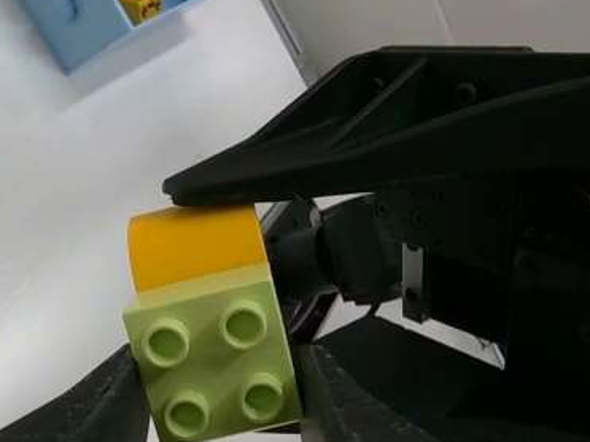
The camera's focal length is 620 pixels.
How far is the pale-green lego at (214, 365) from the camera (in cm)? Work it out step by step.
True span ≈ 3.5 cm
Edges: (193, 280), (232, 434)
Apparent span = √((232 - 193)² + (434 - 280)²) = 159 px
Distance from the camera = focal length × true span / apparent span = 620 × 3.5 / 159 = 13.6 cm
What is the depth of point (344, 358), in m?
0.198
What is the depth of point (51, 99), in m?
0.436
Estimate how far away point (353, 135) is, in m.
0.154
